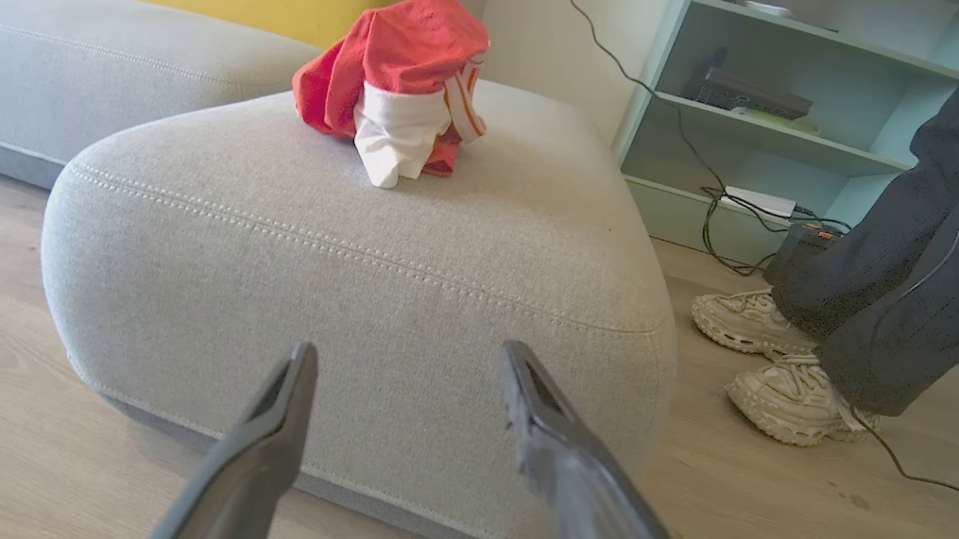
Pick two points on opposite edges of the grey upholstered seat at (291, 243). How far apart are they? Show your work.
Actual size ≈ 50.7 cm
Edges: (73, 161), (671, 387)
Size in pixels = sqrt((671 - 73)^2 + (387 - 161)^2) = 639 px
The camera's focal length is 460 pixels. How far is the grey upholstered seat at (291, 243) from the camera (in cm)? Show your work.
Distance = focal length * actual size / size in pixels = 460 * 50.7 / 639 = 36.5 cm
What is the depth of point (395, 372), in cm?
34.4
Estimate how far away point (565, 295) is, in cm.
32.5
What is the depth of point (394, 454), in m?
0.382
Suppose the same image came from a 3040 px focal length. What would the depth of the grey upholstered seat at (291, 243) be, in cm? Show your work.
Distance = focal length * actual size / size in pixels = 3040 * 50.7 / 639 = 241.2 cm
